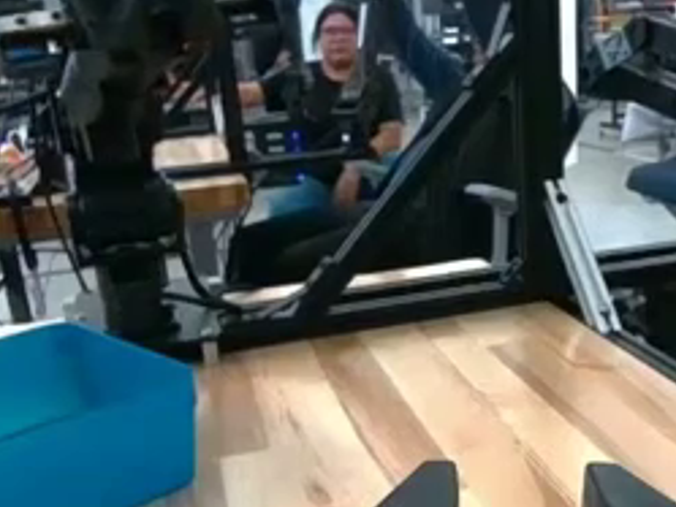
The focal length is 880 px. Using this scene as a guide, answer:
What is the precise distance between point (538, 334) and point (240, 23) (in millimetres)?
343

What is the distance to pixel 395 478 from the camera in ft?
1.669

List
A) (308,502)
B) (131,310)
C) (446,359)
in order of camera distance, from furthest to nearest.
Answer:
(131,310)
(446,359)
(308,502)

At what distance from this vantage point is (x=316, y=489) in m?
0.510

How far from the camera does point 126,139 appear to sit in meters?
0.699

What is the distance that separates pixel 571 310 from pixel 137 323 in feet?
1.238

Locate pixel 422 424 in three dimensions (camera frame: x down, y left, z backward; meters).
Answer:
(0.115, -0.057, -0.582)

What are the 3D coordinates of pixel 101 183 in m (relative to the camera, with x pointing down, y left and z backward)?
(-0.054, 0.184, -0.737)

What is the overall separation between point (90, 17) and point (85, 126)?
10.5 centimetres

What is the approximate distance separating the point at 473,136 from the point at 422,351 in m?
0.217

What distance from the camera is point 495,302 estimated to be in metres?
0.808

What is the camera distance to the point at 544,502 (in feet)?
1.513

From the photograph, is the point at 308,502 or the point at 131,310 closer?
the point at 308,502

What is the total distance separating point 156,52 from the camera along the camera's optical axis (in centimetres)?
61.0

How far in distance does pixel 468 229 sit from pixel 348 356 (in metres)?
0.221

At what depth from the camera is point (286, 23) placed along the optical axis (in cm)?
59.1

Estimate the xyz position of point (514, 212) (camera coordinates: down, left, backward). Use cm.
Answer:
(-3.8, -16.8, -82.8)

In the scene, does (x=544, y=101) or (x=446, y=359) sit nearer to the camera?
(x=446, y=359)

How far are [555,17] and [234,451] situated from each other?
0.446 meters

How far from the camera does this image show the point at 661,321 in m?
0.825

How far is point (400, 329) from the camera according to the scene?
78.1cm

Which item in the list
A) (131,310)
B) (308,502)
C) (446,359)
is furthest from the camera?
(131,310)

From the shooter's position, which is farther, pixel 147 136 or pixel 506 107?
pixel 506 107
